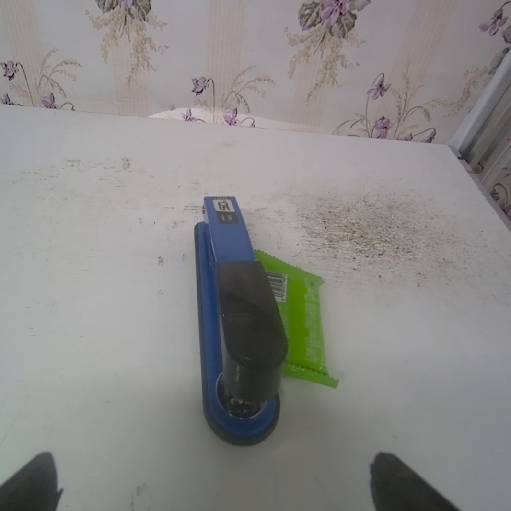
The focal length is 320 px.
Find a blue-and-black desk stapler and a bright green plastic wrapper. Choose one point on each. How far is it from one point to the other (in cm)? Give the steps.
Blue-and-black desk stapler: at (235, 319), depth ≈ 14.6 cm
Bright green plastic wrapper: at (307, 324), depth ≈ 19.6 cm
Difference in the image plane ≈ 4.8 cm
Depth difference = 19.6 - 14.6 = 5.0 cm
Total distance = sqrt(difference in the image plane^2 + depth difference^2) = sqrt(4.8^2 + 5.0^2) = 6.9 cm
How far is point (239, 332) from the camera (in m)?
0.141
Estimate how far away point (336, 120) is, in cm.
40.6
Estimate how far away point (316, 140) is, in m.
0.366
